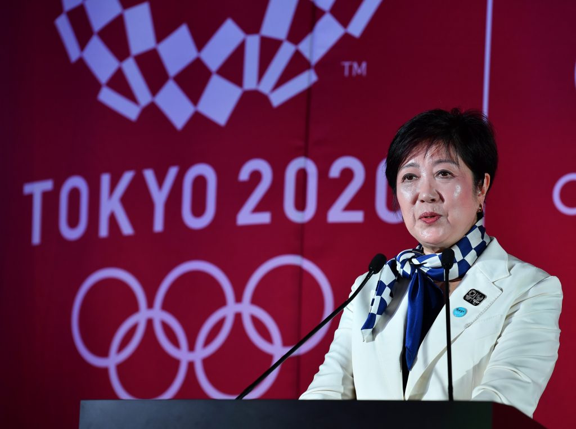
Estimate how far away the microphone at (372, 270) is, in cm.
500.7
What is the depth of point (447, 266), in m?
4.940
